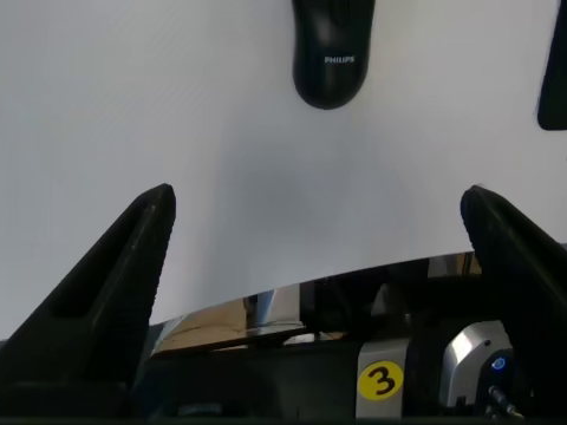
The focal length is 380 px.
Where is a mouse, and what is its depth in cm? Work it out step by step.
Pixel: (333, 21)
Opposite edges: (294, 54), (369, 54)
Span in the image = 369 - 294 = 75 px
Physical span ≈ 5.2 cm
Distance from the camera = focal length × physical span / span in the image = 380 × 5.2 / 75 = 26.3 cm
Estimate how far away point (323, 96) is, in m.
0.284
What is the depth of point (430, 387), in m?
0.431
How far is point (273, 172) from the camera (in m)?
0.315
